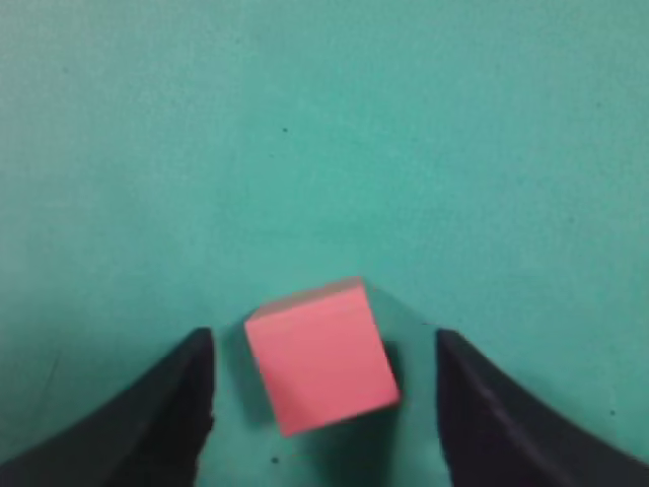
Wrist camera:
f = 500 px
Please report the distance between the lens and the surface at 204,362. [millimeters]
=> 104 mm
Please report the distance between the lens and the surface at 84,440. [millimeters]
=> 71 mm
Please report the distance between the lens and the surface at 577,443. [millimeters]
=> 73 mm
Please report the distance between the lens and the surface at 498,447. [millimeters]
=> 80 mm
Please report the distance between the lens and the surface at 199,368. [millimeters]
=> 100 mm
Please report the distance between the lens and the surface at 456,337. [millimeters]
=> 111 mm
